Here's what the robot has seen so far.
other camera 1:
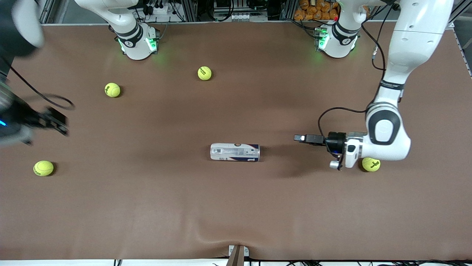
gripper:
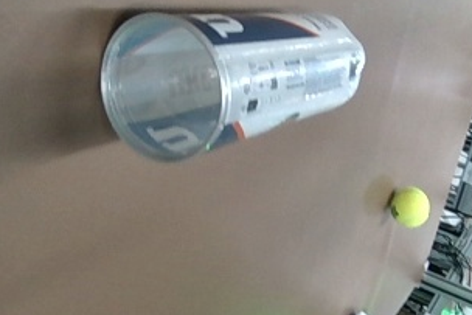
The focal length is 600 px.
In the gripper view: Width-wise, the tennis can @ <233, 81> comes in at 0.08 metres.
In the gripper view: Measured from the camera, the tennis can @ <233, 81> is 0.31 metres away.
